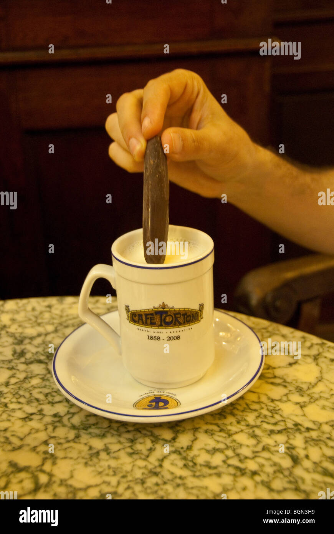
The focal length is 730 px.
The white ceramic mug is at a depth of 50 centimeters.
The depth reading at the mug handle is 55 centimeters.
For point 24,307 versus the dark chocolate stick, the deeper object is point 24,307.
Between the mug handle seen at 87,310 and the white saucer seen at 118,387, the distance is 6 centimeters.
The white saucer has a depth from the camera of 53 centimeters.
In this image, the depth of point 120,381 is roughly 54 centimeters.
